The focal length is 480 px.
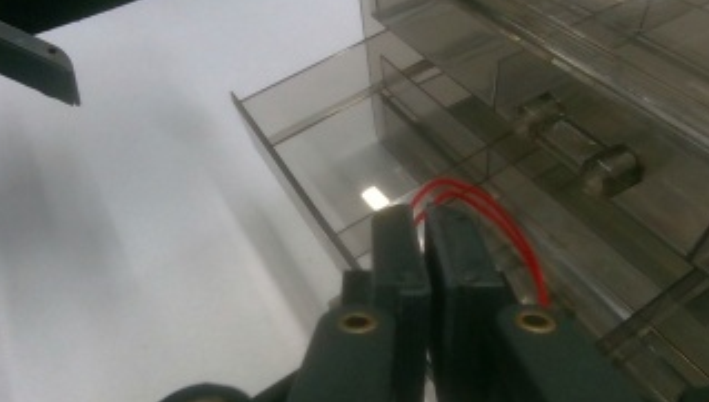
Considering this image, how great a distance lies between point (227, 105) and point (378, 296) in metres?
0.250

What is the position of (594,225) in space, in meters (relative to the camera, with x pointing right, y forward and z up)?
(0.071, 0.139, -0.007)

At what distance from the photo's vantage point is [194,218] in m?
0.244

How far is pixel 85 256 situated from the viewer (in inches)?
9.31

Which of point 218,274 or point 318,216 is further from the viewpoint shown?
point 218,274

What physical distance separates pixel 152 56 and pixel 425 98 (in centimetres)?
23.9

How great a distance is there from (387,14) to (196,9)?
0.254 meters

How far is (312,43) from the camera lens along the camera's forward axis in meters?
0.336

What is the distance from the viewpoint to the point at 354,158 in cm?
25.6

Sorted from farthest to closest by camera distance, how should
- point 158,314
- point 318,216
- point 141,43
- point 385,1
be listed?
point 141,43, point 158,314, point 385,1, point 318,216

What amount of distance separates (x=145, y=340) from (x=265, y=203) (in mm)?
83

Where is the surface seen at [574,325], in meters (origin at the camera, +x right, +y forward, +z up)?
(0.031, 0.067, -0.018)

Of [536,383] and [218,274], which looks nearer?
[536,383]

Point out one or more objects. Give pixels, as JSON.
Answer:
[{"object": "smoky transparent drawer box", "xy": [614, 87]}]

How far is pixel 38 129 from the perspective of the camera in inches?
12.17

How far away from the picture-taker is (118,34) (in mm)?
377

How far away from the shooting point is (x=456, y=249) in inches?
3.25

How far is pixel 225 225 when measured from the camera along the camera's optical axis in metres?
0.238
